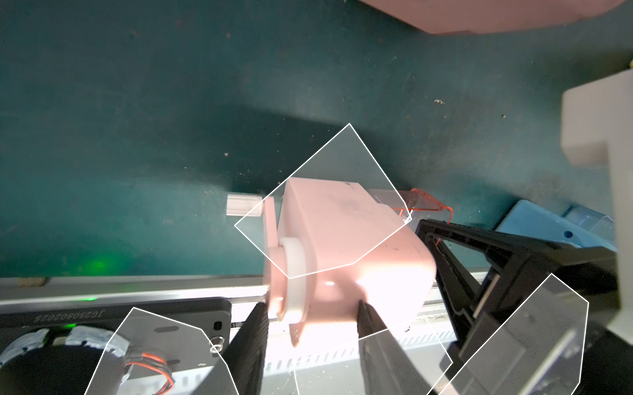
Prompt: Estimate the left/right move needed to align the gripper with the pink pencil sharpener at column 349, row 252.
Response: Right by 14 mm

